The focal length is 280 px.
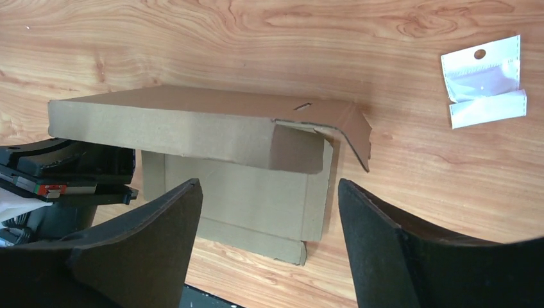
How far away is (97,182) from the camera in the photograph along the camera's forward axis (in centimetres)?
24.8

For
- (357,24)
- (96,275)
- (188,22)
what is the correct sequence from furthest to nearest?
1. (188,22)
2. (357,24)
3. (96,275)

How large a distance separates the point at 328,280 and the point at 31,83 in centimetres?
51.0

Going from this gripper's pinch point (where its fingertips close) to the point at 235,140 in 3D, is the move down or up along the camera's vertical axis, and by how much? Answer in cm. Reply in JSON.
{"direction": "up", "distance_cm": 2.5}

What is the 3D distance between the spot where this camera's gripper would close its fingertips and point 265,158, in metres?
0.024

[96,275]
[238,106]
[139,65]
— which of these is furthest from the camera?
[139,65]

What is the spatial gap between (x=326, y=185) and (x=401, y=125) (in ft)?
0.312

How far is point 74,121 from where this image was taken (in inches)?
8.40

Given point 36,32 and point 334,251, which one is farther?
point 36,32

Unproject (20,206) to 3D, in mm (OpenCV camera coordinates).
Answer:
(-185, 40, 203)

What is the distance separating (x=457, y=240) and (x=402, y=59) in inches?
8.64

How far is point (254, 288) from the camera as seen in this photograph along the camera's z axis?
0.357 metres

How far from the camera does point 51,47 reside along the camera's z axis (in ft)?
1.264

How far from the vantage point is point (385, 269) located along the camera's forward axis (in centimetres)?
8.5

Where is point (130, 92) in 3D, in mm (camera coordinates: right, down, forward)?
(-135, -58, 266)

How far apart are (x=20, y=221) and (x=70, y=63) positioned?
0.249 m

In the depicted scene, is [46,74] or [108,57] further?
[46,74]

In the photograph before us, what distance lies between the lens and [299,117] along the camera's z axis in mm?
173

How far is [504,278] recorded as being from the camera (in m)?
0.046

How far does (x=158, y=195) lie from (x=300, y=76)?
0.248 m

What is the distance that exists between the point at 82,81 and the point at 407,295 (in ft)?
1.471

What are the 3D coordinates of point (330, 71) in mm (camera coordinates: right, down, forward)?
(60, -79, 268)

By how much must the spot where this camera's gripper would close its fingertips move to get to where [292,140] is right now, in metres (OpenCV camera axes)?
(0.021, -0.026, 0.028)

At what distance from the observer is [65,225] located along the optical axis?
23.6 cm

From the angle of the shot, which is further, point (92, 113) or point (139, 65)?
point (139, 65)

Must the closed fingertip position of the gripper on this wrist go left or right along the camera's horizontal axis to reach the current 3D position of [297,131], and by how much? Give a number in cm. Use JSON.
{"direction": "right", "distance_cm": 2.4}

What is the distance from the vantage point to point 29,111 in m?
0.430
